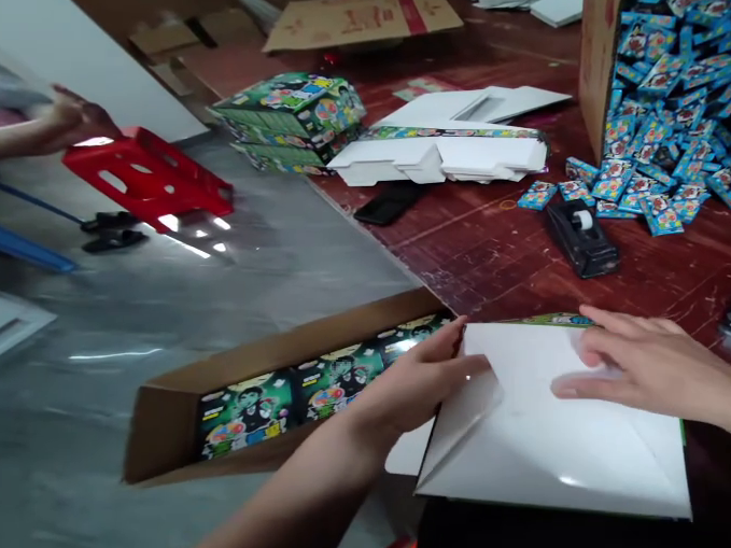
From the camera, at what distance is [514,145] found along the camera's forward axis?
0.563m

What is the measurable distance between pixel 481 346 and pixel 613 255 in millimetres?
251

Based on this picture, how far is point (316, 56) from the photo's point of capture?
1486 millimetres

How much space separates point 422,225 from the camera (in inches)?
24.90

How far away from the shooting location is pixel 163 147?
2.340m

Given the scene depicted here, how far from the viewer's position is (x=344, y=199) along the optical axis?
76.3 centimetres

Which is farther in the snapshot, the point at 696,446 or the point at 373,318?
the point at 373,318

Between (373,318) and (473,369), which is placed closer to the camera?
(473,369)

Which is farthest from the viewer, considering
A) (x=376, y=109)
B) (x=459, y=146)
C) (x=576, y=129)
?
(x=376, y=109)

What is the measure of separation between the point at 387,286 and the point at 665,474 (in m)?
1.289

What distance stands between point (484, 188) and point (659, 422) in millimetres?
581

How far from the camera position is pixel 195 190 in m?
2.183

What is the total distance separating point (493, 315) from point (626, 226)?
0.297 m

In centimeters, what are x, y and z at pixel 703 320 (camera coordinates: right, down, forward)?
(40.4, 7.7, 30.8)

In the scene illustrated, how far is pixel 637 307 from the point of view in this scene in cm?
36.1

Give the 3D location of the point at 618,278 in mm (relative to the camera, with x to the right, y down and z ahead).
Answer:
(340, 6, 398)

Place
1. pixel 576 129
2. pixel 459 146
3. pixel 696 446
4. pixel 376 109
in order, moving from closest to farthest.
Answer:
1. pixel 696 446
2. pixel 459 146
3. pixel 576 129
4. pixel 376 109

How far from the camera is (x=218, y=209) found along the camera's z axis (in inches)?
87.93

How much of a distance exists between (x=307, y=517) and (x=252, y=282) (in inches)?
63.52

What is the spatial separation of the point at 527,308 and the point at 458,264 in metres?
0.153

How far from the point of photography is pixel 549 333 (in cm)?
29.6

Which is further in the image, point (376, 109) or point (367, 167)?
point (376, 109)

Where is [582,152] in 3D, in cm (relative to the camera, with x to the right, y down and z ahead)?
(44.4, -35.6, 64.5)
